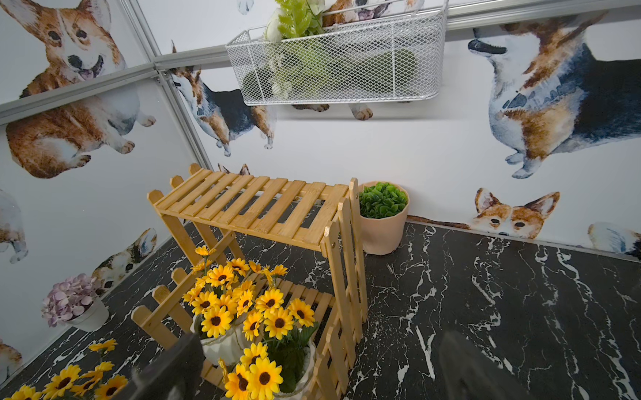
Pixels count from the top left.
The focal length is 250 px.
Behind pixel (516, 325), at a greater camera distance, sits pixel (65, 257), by one hundred ninety-five millimetres.
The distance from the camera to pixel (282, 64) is four hundred sixty millimetres.
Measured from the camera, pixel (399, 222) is five hundred seventeen millimetres away.
